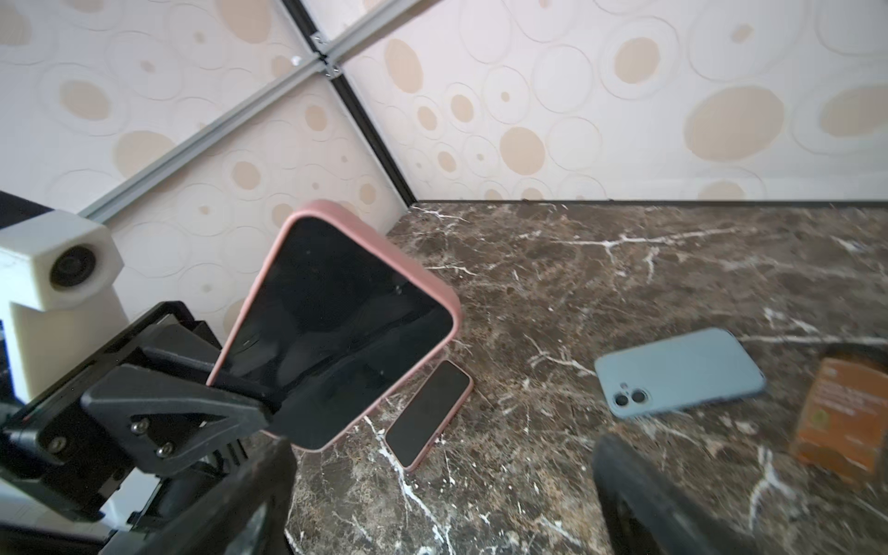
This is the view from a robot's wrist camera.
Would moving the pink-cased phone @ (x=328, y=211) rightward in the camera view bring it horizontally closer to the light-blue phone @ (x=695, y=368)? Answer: yes
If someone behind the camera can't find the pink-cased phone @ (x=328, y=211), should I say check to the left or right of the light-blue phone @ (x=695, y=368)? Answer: left
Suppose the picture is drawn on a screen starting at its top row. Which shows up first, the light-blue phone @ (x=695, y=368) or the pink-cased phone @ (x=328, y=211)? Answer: the pink-cased phone
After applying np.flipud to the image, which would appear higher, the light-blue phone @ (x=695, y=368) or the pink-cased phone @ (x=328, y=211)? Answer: the light-blue phone
